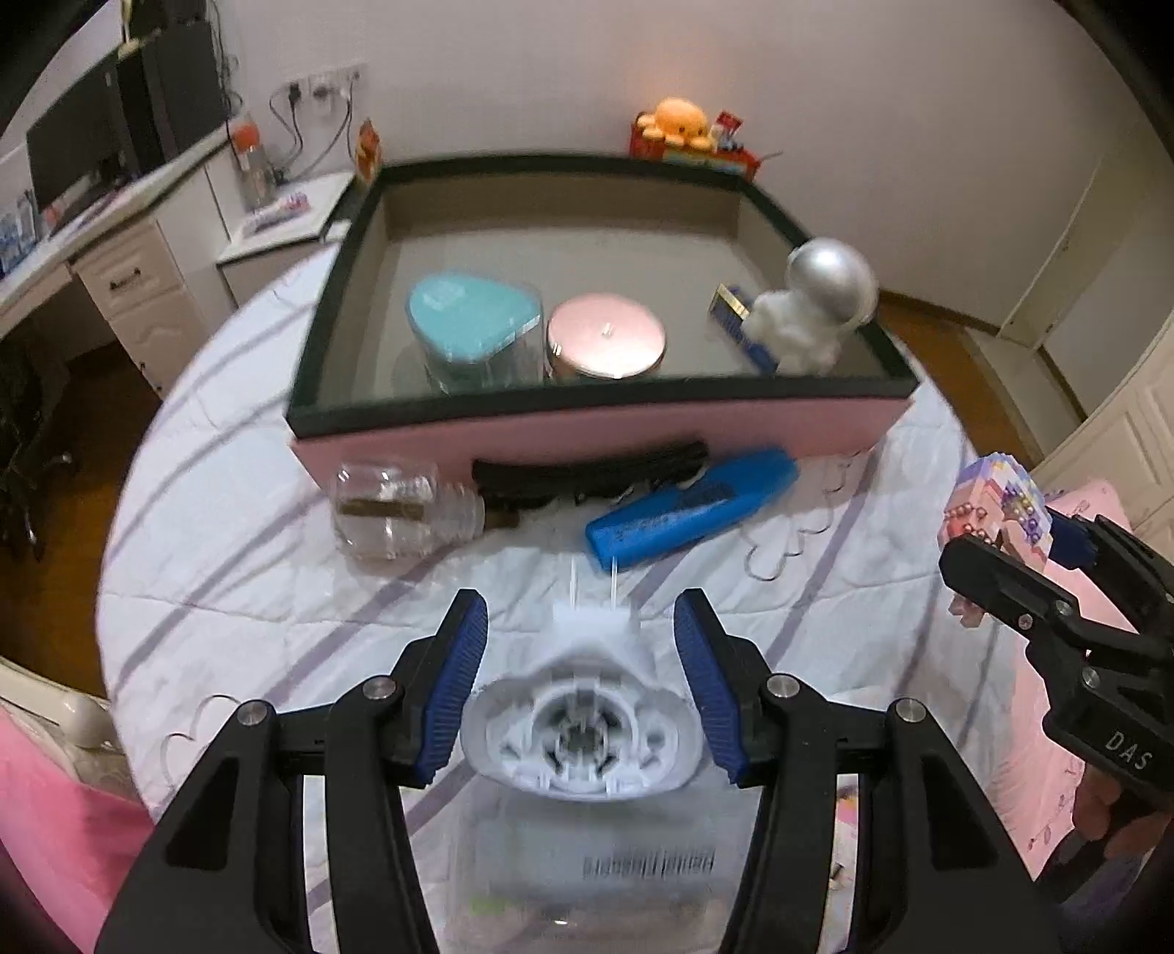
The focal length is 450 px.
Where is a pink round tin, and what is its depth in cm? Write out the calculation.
Position in the image: (604, 340)
Edge pixels: (546, 333), (665, 339)
Size in pixels = √((665 - 546)² + (339 - 333)²) = 119 px
Real size ≈ 4.4 cm
Distance from the camera = focal length · real size / size in pixels = 450 · 4.4 / 119 = 16.6 cm
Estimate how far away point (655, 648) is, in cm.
15.7
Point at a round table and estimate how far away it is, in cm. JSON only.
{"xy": [243, 587], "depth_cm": 14.7}
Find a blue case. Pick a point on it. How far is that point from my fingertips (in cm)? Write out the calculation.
Where the fingertips would meet: pixel (575, 601), depth ≈ 13.1 cm
Blue case: pixel (690, 505), depth ≈ 17.8 cm
Forward = object depth - fingertip depth = 17.8 - 13.1 = 4.7 cm
Right of the fingertips ≈ 4.6 cm
Down from the fingertips ≈ -2.6 cm
Straight-line distance = √(forward² + right² + down²) = √(4.7² + 4.6² + (-2.6)²) = 7.1 cm
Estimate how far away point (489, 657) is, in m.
0.150
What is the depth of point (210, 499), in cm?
16.4
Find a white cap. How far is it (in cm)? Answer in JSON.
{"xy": [579, 722], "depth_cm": 10.5}
